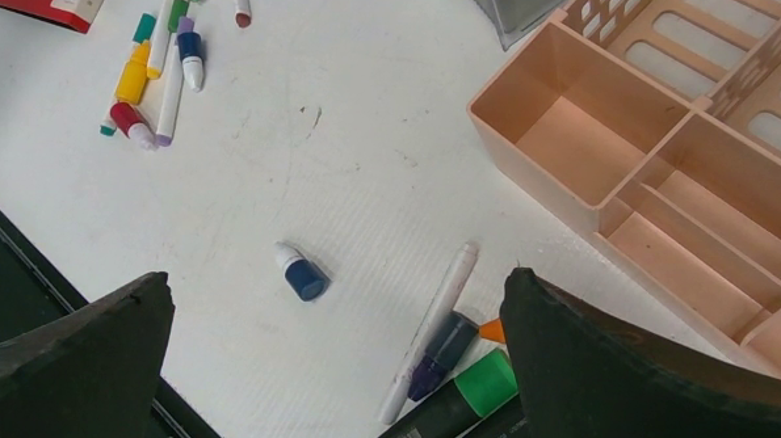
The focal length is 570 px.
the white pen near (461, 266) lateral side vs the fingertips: right
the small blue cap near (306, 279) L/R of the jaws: left
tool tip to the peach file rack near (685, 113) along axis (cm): 11.6
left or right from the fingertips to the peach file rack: right
